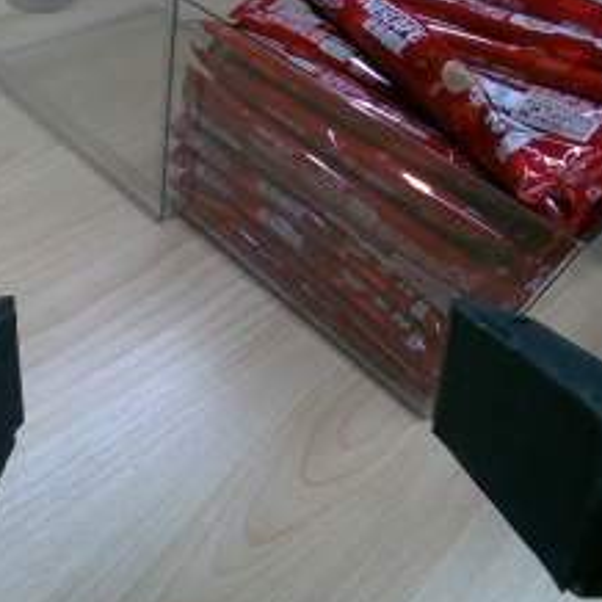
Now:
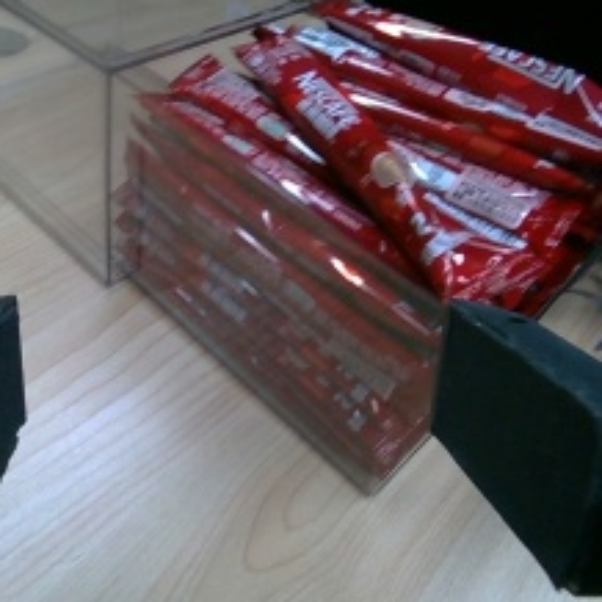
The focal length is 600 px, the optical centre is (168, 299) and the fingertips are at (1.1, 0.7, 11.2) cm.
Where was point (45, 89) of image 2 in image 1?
[94, 41]
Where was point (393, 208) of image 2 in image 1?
[465, 111]
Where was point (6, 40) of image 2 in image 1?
out of view
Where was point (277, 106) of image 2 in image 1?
[339, 31]
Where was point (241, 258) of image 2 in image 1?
[302, 177]
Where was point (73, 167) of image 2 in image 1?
[125, 111]
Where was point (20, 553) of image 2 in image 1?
[82, 461]
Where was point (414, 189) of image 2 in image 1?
[486, 95]
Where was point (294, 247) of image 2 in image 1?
[358, 162]
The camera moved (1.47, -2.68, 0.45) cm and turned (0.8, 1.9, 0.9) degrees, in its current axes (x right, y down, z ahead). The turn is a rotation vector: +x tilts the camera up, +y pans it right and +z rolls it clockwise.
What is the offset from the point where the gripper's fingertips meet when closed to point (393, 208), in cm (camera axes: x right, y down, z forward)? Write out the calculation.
Same point in image 1: (465, 111)
Lens distortion: small
With the camera's turn undone = (465, 111) rotated by (-0.8, -1.9, -0.9) degrees = (437, 119)
Disparity in y = 119 − 208 = -89 px
Pixels from centre = 119 − 299 = -180 px
Depth = (focal length × move down − pixels from centre × move ahead) ÷ disparity = (600 × (-2.68) − (-180) × 0.45) ÷ (-89) = (-1608 − (-81)) ÷ (-89) = -1527 ÷ (-89) = 17.2 cm
Right of the camera = (x − centre x) × depth ÷ focal length = (393 − 168) × 17.2 ÷ 600 = 6.5 cm
Down from the camera = (y − centre y) × depth ÷ focal length = (208 − 299) × 17.2 ÷ 600 = -2.6 cm
From the fingertips = (right, down, depth) − fingertips = (6.5, -2.6, 17.2) − (1.1, 0.7, 11.2) = (5.4, -3.3, 6.0) cm
Would the fingertips close on that exact spot? no
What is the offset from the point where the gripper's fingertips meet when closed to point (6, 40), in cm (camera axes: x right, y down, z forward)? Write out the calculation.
Same point in image 1: out of view, so can't triangulate
Depth ≈ 24.4 cm
Right of the camera ≈ -6.6 cm
Down from the camera ≈ -10.7 cm
From the fingertips = (right, down, depth) − fingertips = (-6.6, -10.7, 24.4) − (1.1, 0.7, 11.2) = (-7.7, -11.4, 13.2) cm
Would the fingertips close on that exact spot? no
